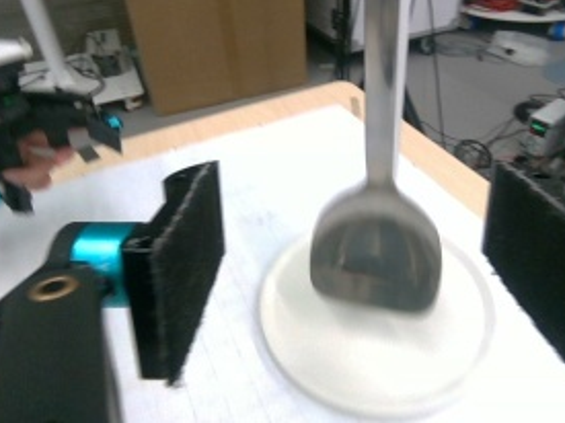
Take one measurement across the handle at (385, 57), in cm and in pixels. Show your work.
Actual span ~ 2.3 cm
Edges: (366, 57), (405, 57)
Apparent span = 405 - 366 = 39 px
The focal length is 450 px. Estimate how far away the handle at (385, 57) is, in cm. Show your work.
Depth = focal length * actual span / apparent span = 450 * 2.3 / 39 = 26.5 cm
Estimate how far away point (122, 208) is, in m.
0.53
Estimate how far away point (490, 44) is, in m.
2.57
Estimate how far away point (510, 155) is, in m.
1.71
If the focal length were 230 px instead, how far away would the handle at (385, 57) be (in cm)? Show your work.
Depth = focal length * actual span / apparent span = 230 * 2.3 / 39 = 13.6 cm
